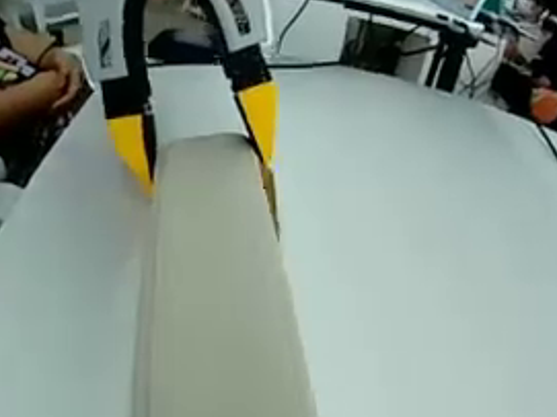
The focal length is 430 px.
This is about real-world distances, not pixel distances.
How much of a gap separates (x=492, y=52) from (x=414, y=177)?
5.605ft

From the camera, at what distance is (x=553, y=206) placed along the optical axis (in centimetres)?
39.4

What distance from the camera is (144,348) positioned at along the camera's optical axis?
12.9 centimetres

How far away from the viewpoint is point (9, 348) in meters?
0.16

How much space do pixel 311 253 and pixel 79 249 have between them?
13.2 cm

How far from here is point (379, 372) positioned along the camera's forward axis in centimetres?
18.9

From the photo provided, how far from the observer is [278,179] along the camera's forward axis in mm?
310

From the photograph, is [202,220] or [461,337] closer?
[202,220]

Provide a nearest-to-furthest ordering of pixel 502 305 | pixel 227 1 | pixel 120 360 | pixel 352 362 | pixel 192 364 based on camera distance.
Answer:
pixel 192 364 < pixel 120 360 < pixel 352 362 < pixel 227 1 < pixel 502 305

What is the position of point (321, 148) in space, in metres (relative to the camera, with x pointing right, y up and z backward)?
(0.036, 0.051, -0.363)

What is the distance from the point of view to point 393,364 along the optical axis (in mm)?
195

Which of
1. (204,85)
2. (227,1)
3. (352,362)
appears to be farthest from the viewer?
(204,85)

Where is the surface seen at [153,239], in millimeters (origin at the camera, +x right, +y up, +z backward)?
(-51, -12, -172)

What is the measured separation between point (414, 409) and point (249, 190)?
0.13 meters

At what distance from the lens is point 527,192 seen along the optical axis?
1.313 feet

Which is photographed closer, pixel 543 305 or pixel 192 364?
pixel 192 364

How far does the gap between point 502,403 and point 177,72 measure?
447 millimetres

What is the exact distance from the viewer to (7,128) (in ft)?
1.88

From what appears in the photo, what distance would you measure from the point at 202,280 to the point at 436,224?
21.1cm

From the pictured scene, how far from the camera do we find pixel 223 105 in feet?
1.34

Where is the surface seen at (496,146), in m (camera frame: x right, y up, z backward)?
(0.262, 0.088, -0.480)

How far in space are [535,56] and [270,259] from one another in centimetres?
261.3
